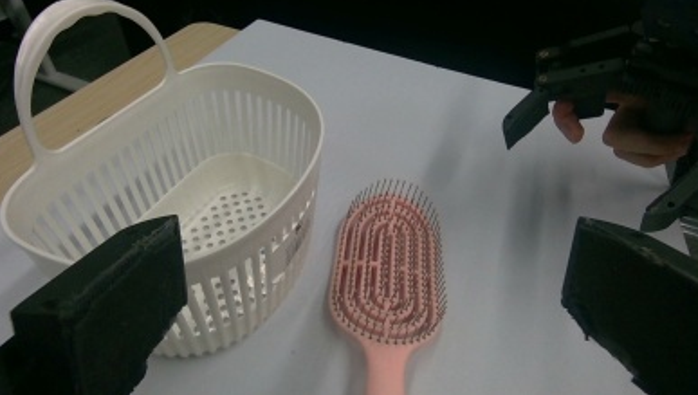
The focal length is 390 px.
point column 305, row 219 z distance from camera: 213 mm
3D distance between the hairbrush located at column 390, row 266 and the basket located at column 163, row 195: 159 mm
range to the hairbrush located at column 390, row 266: 266 mm
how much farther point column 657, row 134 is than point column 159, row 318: 205 mm
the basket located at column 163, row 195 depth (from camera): 256 mm
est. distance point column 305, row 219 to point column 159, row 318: 139 mm
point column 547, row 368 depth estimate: 241 mm
